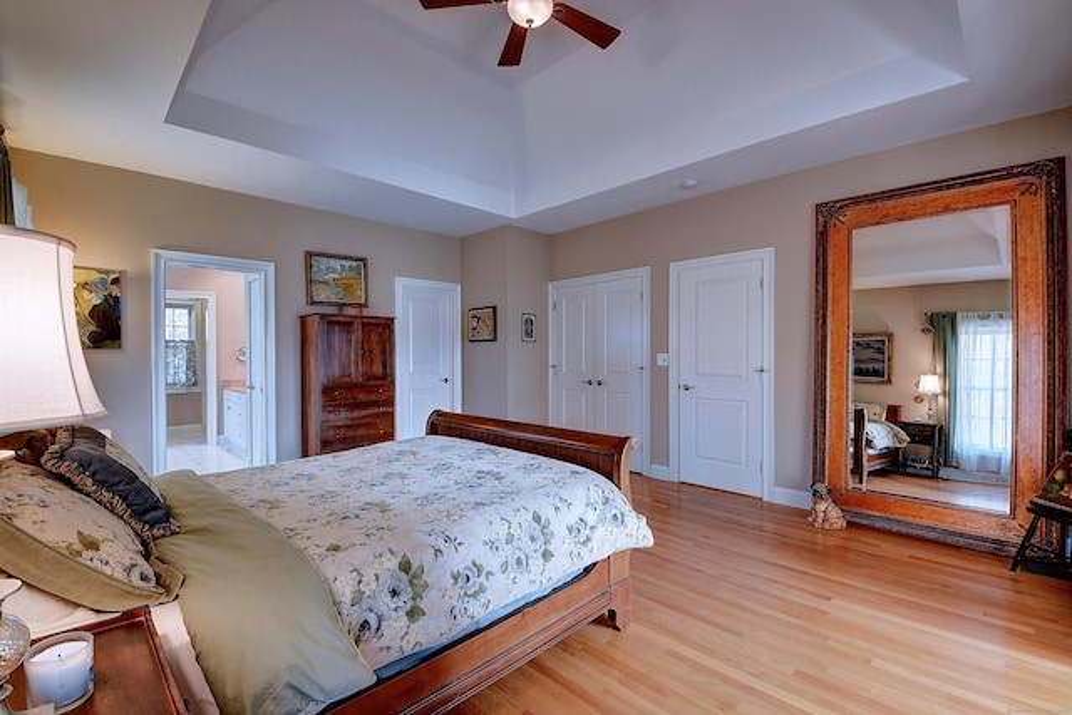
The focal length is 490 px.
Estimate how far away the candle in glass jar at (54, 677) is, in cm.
72.9
